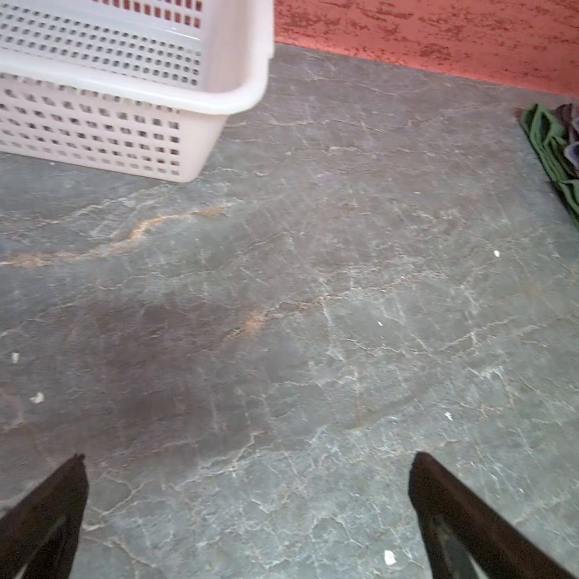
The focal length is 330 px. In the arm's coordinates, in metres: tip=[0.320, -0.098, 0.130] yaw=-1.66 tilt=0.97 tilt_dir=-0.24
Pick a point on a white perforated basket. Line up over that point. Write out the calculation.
White perforated basket: at (112, 85)
Going straight down, the gripper lands at: (206, 471)
Error right in the picture ~ -0.070 m
Error up in the picture ~ 0.163 m
Picture right, in the arm's axes = (cos(yaw), sin(yaw)) = (cos(-1.66), sin(-1.66)) = (-0.089, -0.996)
Picture up, in the arm's axes = (-sin(yaw), cos(yaw)) = (0.996, -0.089)
Move = error right * picture right + error up * picture up = -0.070 * (-0.089, -0.996) + 0.163 * (0.996, -0.089) = (0.169, 0.055) m
New position = tip + move = (0.320, -0.098) + (0.169, 0.055) = (0.489, -0.043) m
Distance to move = sqrt(0.169**2 + 0.055**2) = 0.178 m
Lined up already (within 0.02 m)? 0.178 >= 0.02, so no
